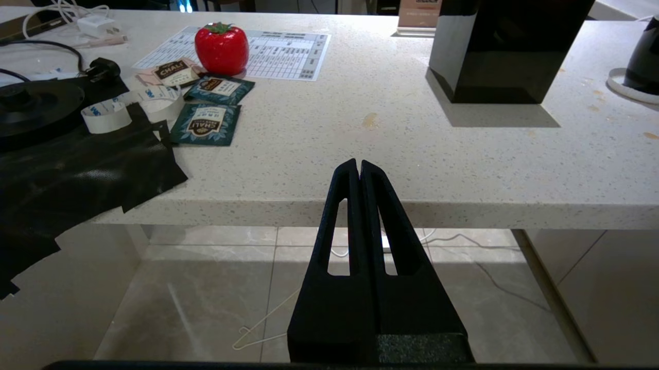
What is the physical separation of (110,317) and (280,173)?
1130 mm

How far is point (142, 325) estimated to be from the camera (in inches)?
44.35

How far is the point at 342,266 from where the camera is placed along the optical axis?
47.43 inches

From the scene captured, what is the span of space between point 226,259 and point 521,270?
1144 millimetres

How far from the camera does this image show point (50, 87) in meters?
0.447

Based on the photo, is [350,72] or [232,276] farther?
[232,276]

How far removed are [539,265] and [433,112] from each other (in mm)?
1101

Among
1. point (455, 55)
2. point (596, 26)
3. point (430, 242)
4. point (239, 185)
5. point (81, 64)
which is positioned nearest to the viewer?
point (239, 185)

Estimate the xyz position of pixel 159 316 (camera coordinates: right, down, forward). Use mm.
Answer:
(-588, 433, 1151)

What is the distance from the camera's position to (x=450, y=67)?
0.478 metres

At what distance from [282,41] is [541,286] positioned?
123.3 cm

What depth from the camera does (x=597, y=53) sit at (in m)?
0.634

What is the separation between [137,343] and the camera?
108.2cm

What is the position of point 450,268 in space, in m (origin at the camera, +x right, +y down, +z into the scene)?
(0.462, 0.302, 1.297)

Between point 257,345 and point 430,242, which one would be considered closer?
point 257,345

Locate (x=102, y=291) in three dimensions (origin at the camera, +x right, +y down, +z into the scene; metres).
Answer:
(-0.746, 0.330, 1.093)

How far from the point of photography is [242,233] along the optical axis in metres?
1.391

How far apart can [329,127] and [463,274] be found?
1.071 metres

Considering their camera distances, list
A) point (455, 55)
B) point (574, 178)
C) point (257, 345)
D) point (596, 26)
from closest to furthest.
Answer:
1. point (574, 178)
2. point (455, 55)
3. point (596, 26)
4. point (257, 345)

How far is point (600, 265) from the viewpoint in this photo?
0.965m

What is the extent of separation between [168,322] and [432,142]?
43.77 inches

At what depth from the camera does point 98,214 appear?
0.327 metres

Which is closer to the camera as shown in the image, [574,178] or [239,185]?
[239,185]
